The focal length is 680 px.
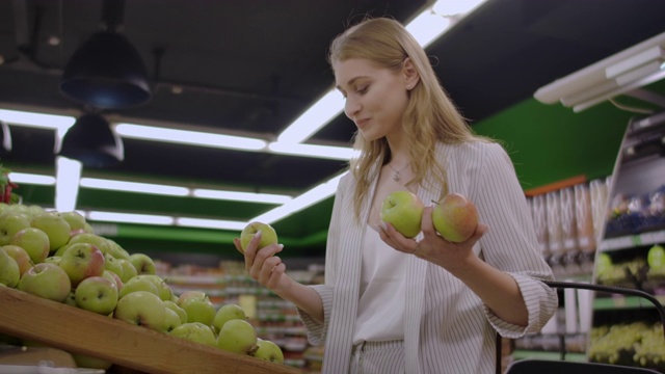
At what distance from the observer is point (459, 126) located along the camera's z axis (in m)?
1.80

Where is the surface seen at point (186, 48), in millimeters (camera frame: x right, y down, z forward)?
(-1615, -1535, 7504)

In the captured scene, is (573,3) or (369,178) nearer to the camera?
(369,178)

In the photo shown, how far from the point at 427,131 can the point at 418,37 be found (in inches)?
97.4

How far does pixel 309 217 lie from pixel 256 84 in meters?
5.89

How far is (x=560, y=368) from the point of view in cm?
150

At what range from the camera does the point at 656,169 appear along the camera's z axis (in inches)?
164

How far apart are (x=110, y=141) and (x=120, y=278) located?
4749 millimetres

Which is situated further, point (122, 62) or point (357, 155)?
point (122, 62)

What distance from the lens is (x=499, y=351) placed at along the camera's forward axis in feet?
5.01

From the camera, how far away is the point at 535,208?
5.43 m

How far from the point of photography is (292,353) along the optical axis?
39.1ft

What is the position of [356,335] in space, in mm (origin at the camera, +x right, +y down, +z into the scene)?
(61, 369, 1690)

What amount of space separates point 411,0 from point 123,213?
7.90 m

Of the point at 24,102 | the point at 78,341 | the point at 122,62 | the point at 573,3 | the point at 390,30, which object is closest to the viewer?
the point at 78,341

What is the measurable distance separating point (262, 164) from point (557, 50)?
241 inches

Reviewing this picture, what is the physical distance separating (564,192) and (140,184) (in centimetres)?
648

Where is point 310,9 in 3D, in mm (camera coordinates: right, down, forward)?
(-215, -1701, 6512)

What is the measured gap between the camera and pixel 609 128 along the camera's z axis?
580 cm

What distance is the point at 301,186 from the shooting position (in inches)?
498

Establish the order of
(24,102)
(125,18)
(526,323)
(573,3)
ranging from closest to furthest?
(526,323)
(573,3)
(125,18)
(24,102)

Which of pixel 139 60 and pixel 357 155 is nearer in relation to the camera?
pixel 357 155

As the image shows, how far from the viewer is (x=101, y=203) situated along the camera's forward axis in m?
12.8
